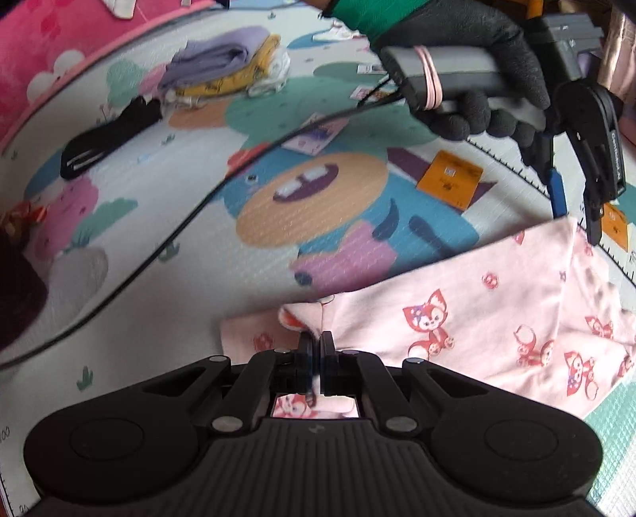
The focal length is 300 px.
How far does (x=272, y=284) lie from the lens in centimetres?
23.9

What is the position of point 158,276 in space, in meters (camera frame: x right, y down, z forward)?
(-0.150, 0.008, 0.255)

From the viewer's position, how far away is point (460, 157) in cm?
30.8

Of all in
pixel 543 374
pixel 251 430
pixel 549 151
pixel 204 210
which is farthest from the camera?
pixel 204 210

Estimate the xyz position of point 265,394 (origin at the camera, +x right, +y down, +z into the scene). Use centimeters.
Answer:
(-1.3, 3.3, 7.1)

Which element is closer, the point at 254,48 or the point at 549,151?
the point at 549,151

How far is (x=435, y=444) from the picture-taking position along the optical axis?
0.159ft

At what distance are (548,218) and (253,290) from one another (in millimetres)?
317

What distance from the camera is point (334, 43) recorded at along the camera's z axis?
62.2cm

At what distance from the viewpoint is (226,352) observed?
0.210 meters

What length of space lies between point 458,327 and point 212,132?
409mm

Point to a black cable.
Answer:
(171,238)

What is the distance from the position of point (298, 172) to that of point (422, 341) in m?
0.217

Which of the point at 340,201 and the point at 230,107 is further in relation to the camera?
the point at 230,107

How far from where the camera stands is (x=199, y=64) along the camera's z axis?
0.388m

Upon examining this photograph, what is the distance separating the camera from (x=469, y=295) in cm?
20.9

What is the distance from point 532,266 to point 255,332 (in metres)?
0.242

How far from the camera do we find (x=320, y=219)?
0.894 ft
